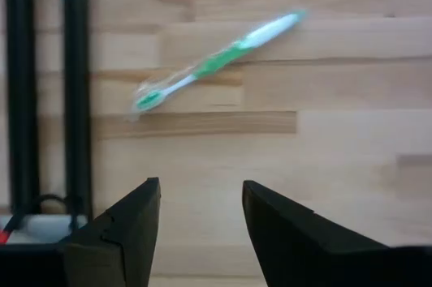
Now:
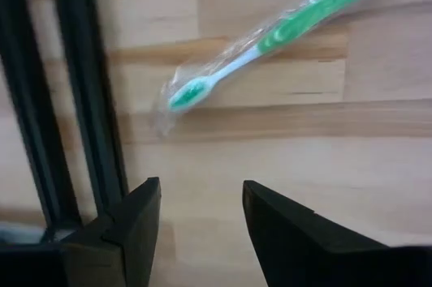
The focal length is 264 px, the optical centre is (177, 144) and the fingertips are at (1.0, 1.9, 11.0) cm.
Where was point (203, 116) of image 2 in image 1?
[155, 119]
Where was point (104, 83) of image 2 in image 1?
[87, 91]
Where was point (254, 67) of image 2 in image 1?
[189, 88]
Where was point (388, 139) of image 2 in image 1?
[267, 135]
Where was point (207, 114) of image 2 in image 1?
[158, 117]
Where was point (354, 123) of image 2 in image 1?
[248, 125]
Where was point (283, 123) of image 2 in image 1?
[207, 124]
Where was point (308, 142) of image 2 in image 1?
[222, 137]
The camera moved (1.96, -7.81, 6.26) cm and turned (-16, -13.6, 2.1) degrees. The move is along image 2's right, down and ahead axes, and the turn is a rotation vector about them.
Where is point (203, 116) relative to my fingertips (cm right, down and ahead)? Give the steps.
Same point in image 1: (155, 119)
Lens distortion: small
Without the rotation = (155, 119) rotated by (16, 13.6, -2.1) degrees = (217, 39)
Parallax in y = 39 - 116 = -77 px
Pixels from centre = 39 - 144 = -105 px
Depth = (focal length · move down - pixels from centre · move ahead) / parallax = (264 · (-7.81) - (-105) · 6.26) / (-77) = (-2061.84 - (-657.3)) / (-77) = -1404.54 / (-77) = 18.2 cm
Right of the camera = (x - centre x) · depth / focal length = (203 - 177) · 18.2 / 264 = 1.8 cm
Down from the camera = (y - centre y) · depth / focal length = (116 - 144) · 18.2 / 264 = -1.9 cm
From the fingertips = (right, down, depth) - fingertips = (1.8, -1.9, 18.2) - (1.0, 1.9, 11.0) = (0.8, -3.8, 7.2) cm
Would closing now pinch that exact spot? no
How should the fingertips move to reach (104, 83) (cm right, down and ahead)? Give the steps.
Same point in image 1: (87, 91)
Lens distortion: small
Without the rotation = (87, 91) rotated by (16, 13.6, -2.1) degrees = (145, 15)
Parallax in y = 15 - 83 = -68 px
Pixels from centre = 15 - 144 = -129 px
Depth = (focal length · move down - pixels from centre · move ahead) / parallax = (264 · (-7.81) - (-129) · 6.26) / (-68) = (-2061.84 - (-807.54)) / (-68) = -1254.3 / (-68) = 18.4 cm
Right of the camera = (x - centre x) · depth / focal length = (104 - 177) · 18.4 / 264 = -5.1 cm
Down from the camera = (y - centre y) · depth / focal length = (83 - 144) · 18.4 / 264 = -4.3 cm
From the fingertips = (right, down, depth) - fingertips = (-5.1, -4.3, 18.4) - (1.0, 1.9, 11.0) = (-6.1, -6.2, 7.4) cm
Would closing now pinch that exact spot? no
